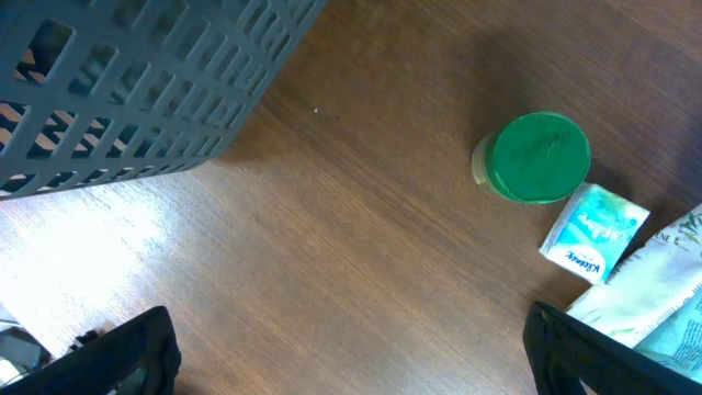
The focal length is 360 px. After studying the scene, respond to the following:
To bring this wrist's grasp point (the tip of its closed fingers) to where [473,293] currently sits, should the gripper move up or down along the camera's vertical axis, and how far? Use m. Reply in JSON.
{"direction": "down", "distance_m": 0.058}

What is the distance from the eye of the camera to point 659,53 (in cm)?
31.3

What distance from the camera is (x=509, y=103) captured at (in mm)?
333

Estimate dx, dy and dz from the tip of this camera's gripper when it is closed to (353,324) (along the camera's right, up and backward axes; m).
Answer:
(0.002, -0.094, -0.267)

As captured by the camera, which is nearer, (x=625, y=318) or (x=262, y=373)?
(x=625, y=318)

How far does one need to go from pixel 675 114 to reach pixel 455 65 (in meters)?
0.197

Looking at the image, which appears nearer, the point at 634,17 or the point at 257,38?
the point at 257,38

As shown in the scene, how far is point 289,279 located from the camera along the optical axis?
1.216ft

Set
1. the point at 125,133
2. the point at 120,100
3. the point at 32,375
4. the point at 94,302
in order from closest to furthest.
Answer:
the point at 32,375 → the point at 120,100 → the point at 125,133 → the point at 94,302

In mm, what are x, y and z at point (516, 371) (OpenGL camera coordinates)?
(157, -167, -341)

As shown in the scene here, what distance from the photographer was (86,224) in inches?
15.88

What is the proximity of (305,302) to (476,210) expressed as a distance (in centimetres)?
19.5

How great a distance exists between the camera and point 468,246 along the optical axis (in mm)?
343

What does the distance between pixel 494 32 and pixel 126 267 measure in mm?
457

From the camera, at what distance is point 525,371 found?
33.9 cm

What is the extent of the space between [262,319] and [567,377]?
342 mm

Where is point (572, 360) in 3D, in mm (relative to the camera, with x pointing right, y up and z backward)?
(47, -35, -76)

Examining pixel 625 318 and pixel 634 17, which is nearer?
pixel 625 318

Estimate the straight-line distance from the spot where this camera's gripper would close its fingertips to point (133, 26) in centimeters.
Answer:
15.8

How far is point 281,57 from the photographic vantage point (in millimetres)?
331

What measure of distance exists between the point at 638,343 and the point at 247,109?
0.396 metres

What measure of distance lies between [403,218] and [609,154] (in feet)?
0.645

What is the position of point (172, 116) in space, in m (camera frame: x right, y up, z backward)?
(-0.117, 0.053, -0.230)

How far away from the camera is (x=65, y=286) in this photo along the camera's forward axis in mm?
411

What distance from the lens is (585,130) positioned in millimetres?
324

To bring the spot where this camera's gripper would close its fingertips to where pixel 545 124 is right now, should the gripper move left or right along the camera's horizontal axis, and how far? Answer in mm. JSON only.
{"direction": "right", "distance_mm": 136}

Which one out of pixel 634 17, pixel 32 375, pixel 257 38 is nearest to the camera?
pixel 32 375
